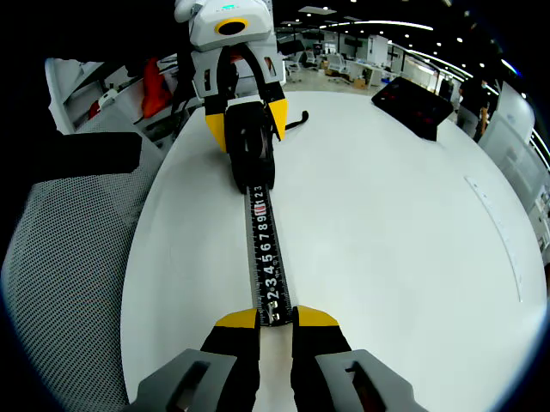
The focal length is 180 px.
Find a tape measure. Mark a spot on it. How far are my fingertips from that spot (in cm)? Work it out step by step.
Where the fingertips would meet: at (282, 301), depth ≈ 12.5 cm
Tape measure: at (271, 298), depth ≈ 11.9 cm
Forward = object depth − fingertip depth = 11.9 − 12.5 = -0.6 cm
Right of the fingertips ≈ -0.8 cm
Down from the fingertips ≈ -0.6 cm
Straight-line distance = √(forward² + right² + down²) = √((-0.6)² + (-0.8)² + (-0.6)²) = 1.2 cm
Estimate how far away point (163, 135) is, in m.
1.13
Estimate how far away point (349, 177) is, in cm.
20.9
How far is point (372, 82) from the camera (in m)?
2.79
